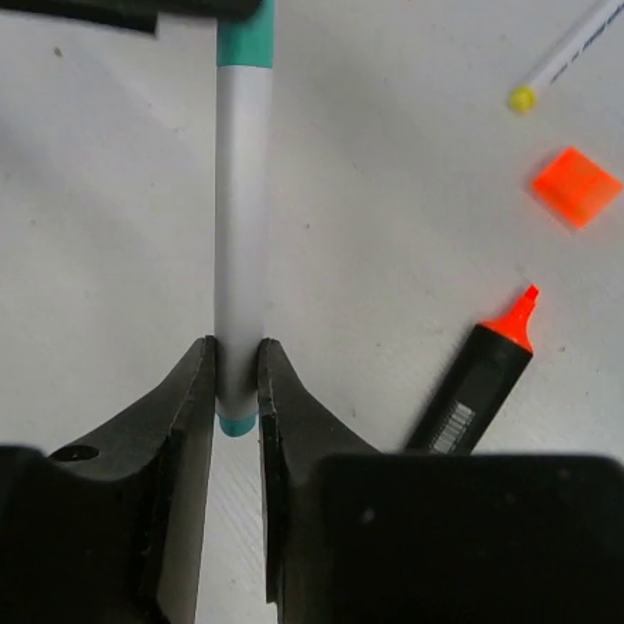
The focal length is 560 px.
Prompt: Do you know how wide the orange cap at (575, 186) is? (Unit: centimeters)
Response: 2.9 centimetres

